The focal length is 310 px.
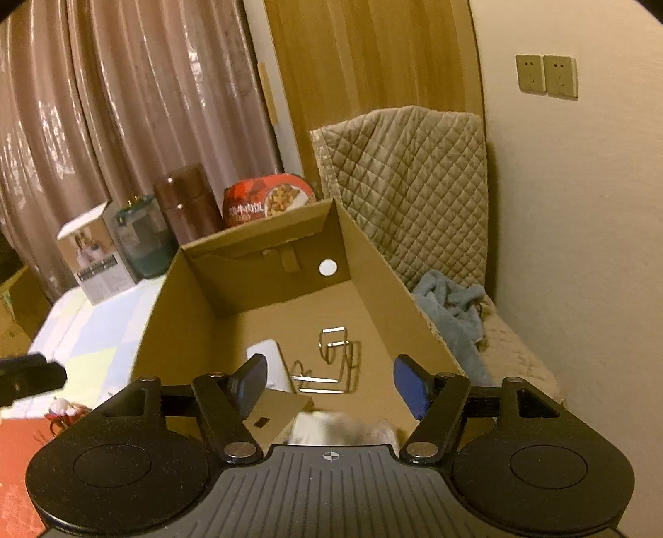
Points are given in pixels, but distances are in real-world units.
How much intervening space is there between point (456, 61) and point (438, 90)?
0.340ft

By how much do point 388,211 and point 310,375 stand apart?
0.449 m

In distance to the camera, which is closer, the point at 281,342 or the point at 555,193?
the point at 281,342

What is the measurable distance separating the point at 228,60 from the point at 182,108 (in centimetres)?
31.3

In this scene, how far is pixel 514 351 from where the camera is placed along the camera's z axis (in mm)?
641

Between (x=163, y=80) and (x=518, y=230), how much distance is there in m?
1.529

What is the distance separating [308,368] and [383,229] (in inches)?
16.88

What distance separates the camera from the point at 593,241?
0.459m

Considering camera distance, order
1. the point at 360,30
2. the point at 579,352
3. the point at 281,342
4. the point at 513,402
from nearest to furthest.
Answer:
the point at 513,402
the point at 281,342
the point at 360,30
the point at 579,352

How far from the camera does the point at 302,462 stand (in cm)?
5.1

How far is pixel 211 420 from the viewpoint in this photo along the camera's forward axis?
67mm

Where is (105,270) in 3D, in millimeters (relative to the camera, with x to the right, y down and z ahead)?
(-485, -35, 540)

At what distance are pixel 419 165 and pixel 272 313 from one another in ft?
1.524

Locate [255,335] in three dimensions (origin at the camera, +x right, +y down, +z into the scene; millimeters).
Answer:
(-99, 66, 399)

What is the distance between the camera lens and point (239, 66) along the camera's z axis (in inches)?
43.39

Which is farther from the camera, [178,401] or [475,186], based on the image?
[475,186]

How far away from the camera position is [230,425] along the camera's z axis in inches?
2.57

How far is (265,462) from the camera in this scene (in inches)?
2.00

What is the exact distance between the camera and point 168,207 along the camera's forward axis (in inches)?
20.56

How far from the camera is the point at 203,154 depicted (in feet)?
4.206

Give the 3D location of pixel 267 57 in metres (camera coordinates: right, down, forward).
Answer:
(-0.171, -0.621, 0.660)

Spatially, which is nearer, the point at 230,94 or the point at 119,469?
the point at 119,469

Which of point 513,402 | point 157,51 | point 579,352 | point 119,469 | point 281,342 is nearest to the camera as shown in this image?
point 119,469
